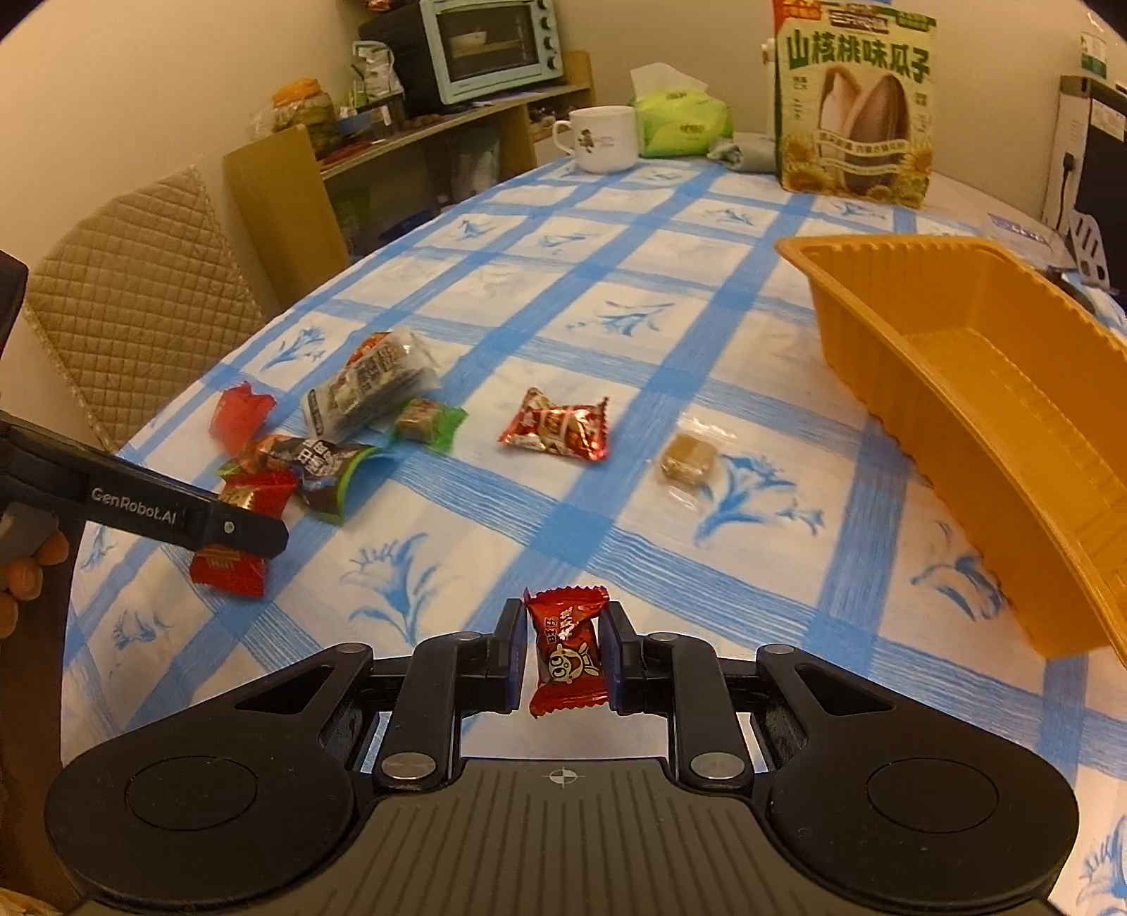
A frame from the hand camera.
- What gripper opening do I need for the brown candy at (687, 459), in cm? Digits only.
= 2.4
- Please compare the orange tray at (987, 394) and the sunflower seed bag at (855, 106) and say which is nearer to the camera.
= orange tray
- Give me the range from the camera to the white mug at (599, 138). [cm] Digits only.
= 53.9
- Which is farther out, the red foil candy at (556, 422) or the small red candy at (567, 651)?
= red foil candy
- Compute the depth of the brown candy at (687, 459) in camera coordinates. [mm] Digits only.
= 231
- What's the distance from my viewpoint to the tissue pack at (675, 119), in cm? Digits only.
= 57.6
